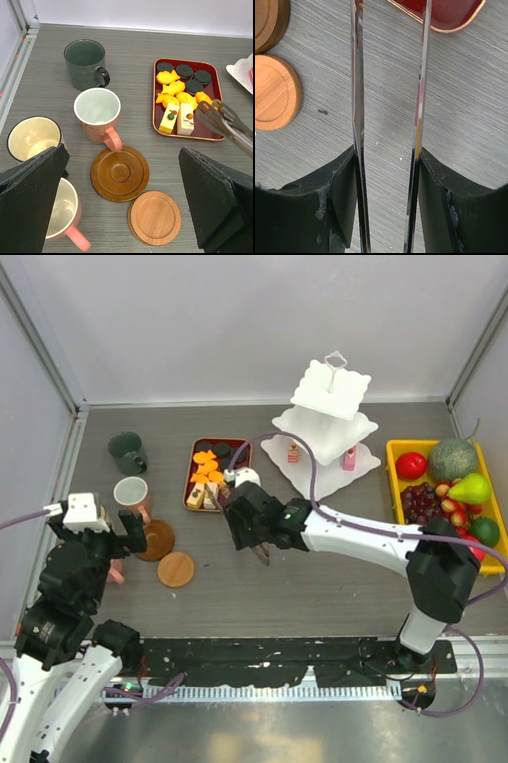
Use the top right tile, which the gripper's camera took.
- Distance of pixel (433,189) from the lens? A rough figure will do.
- approx. 83 mm
- Based on this photo, what's the distance between pixel (334,85) and pixel (500,58)? A rough figure will do.
- approx. 186 mm
- How much distance lies between pixel (327,47) and the table at pixel (496,105), point to point? A rough figure will do.
- approx. 202 mm
- How far are pixel (473,28) and pixel (258,13) from each other? A rough figure will do.
- approx. 230 mm
- How far away does pixel (473,28) sit from the point where this was shot? A rough figure will do.
- approx. 210 mm
- Is it more than 460 mm from the camera to pixel (439,122)? Reply YES or NO.
- NO
- Tell me the distance from the viewpoint to pixel (500,58). A rough figure will do.
- approx. 210 mm
